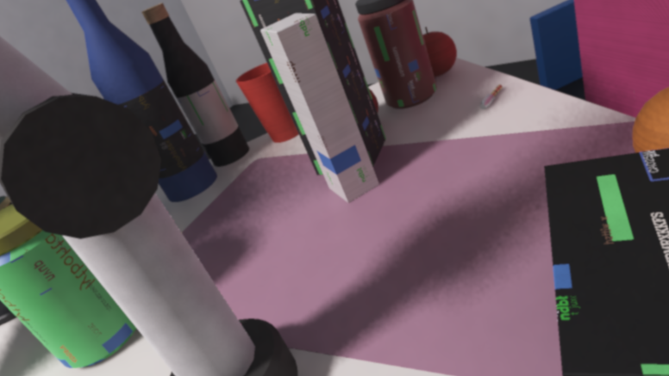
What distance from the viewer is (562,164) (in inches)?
12.56

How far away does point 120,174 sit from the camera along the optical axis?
9.17 inches

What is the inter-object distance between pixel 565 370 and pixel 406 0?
0.51 meters

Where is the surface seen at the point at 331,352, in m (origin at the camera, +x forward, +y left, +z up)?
(0.347, 0.002, -0.117)

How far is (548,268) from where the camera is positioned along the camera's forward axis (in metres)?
0.34

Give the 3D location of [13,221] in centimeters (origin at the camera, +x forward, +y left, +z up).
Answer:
(38.6, 25.0, -2.6)

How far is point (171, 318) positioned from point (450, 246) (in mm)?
223

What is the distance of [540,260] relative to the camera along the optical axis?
0.35 meters

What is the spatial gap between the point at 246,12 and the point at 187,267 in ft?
1.02

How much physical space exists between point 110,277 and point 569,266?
0.779ft

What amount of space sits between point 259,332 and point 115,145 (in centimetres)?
17.0

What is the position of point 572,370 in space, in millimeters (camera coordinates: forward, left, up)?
(199, -99, -76)

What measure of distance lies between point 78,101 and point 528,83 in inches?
20.61

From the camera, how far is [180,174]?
0.66 meters

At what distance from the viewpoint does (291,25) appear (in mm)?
427

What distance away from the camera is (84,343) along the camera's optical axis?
41.9cm

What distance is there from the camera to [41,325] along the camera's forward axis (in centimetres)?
40.4

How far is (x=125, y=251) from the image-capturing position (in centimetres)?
25.2
